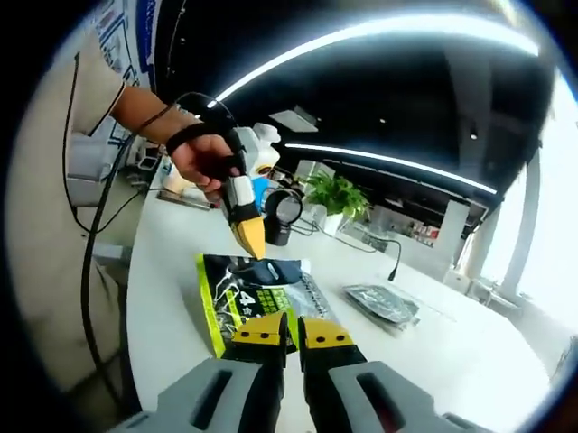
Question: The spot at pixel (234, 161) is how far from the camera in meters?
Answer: about 0.204 m

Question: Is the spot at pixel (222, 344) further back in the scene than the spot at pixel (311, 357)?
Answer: yes

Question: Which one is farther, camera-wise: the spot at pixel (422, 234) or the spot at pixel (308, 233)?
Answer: the spot at pixel (422, 234)

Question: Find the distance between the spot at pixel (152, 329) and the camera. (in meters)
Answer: about 0.100 m

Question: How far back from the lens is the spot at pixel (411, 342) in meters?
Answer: about 0.208 m

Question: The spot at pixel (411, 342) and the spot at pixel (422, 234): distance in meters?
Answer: about 5.589 m

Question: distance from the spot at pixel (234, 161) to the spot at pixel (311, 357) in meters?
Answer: about 0.204 m

